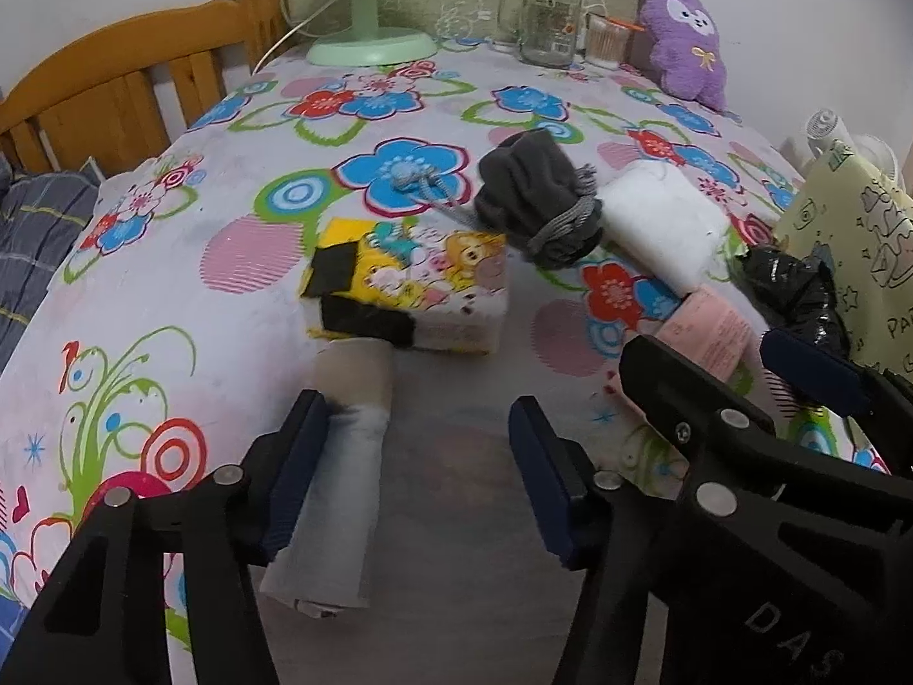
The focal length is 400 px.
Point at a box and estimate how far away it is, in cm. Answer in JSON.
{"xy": [409, 285], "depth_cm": 13.8}
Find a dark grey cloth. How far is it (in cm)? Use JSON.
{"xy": [531, 183], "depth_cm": 15.3}
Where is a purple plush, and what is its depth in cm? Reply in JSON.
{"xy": [685, 35], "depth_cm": 36.7}
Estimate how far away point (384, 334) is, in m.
0.140
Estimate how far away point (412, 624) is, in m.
0.085
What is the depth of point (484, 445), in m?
0.125
